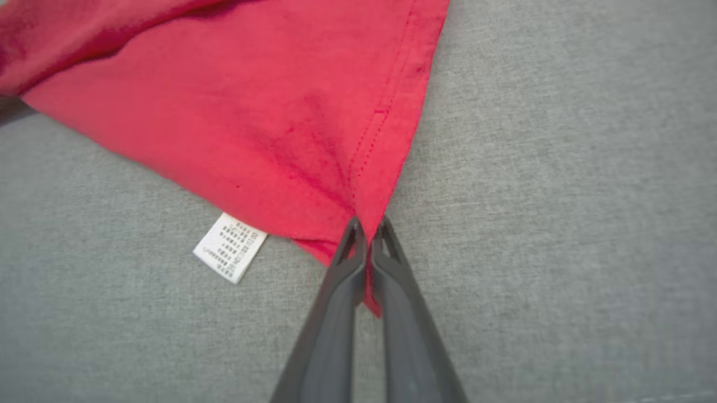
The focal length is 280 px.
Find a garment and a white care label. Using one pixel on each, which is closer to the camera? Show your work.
Garment: pixel (255, 95), depth ≈ 13.9 cm
White care label: pixel (227, 248), depth ≈ 11.9 cm
Compare the depths: 11.9 < 13.9
Closer to the camera: white care label
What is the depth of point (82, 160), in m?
0.156
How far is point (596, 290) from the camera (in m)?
0.088
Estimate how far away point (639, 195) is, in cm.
9.5
